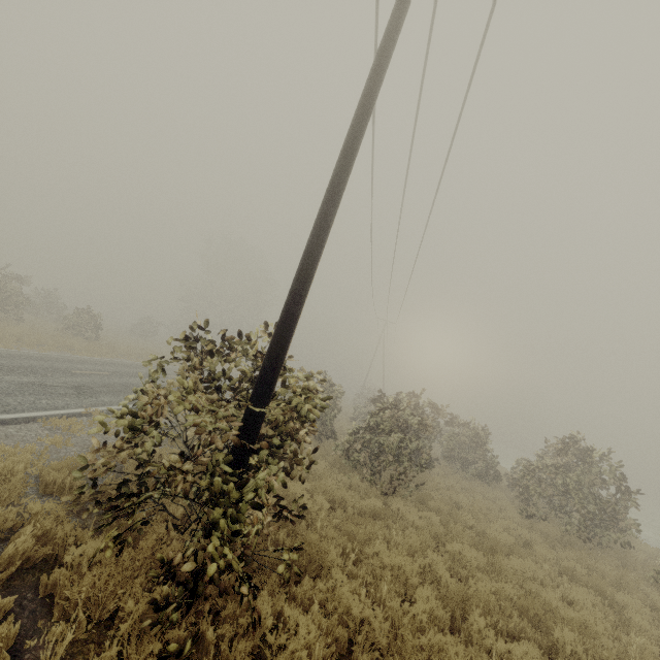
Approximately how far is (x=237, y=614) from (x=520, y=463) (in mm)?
17230

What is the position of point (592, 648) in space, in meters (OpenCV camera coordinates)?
(4.40, 5.33, 5.53)

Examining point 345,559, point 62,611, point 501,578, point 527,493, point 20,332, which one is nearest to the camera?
point 62,611

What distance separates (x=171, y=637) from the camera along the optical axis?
138 inches

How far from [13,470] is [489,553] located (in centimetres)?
922

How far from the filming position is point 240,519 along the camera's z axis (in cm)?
348

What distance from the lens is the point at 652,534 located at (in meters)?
20.3

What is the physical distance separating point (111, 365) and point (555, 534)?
65.5 ft

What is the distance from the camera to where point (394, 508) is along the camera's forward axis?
9.05 metres

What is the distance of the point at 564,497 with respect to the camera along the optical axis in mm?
12547

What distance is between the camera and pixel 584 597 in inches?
267

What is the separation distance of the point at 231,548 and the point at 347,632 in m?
2.21

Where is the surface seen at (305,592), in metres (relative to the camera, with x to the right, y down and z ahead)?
(-0.36, 3.89, 4.89)

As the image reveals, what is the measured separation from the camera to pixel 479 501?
11703 millimetres

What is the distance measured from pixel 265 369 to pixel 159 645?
2870 mm

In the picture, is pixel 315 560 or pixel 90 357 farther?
pixel 90 357

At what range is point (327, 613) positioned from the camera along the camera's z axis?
473 centimetres

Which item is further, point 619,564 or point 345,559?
point 619,564

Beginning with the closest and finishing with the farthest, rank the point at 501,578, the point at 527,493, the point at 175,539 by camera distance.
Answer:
the point at 175,539 < the point at 501,578 < the point at 527,493

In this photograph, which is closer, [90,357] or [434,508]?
[434,508]
